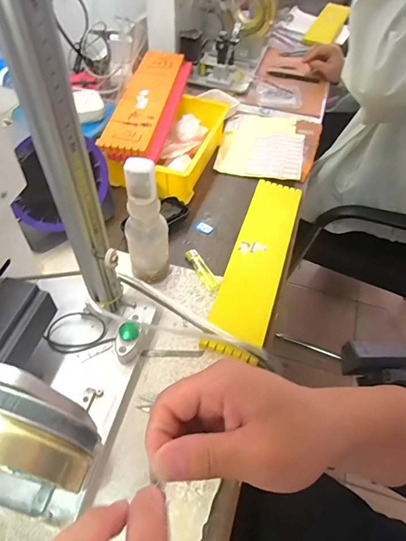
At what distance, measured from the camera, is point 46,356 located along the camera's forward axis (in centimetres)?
46.3

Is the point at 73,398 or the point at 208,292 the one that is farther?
the point at 208,292

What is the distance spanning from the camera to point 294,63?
38.72 inches

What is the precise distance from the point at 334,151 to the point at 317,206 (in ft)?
0.42

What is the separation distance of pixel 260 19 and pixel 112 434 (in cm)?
88.1

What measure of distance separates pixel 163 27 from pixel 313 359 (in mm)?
1051

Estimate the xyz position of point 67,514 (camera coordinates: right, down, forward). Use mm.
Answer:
(-132, 239, 367)

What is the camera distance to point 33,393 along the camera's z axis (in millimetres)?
258

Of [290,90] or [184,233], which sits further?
[290,90]

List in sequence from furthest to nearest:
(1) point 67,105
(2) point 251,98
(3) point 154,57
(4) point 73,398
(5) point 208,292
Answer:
(2) point 251,98
(3) point 154,57
(5) point 208,292
(4) point 73,398
(1) point 67,105

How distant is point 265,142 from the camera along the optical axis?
0.79 meters

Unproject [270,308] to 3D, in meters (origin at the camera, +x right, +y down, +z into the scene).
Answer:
(0.098, 0.055, 0.541)

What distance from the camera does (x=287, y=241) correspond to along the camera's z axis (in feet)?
2.00

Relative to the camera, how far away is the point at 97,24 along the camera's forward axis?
879mm

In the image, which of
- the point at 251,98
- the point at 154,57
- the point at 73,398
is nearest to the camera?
the point at 73,398

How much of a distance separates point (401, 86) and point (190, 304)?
41.7cm

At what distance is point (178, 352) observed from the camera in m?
0.50

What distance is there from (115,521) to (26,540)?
0.771ft

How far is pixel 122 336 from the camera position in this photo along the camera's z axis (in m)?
0.45

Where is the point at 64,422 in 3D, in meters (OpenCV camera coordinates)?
(-0.096, 0.106, 0.260)

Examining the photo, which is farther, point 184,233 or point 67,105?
point 184,233

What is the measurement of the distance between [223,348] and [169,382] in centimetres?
8.1

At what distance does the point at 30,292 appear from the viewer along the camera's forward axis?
1.305 ft
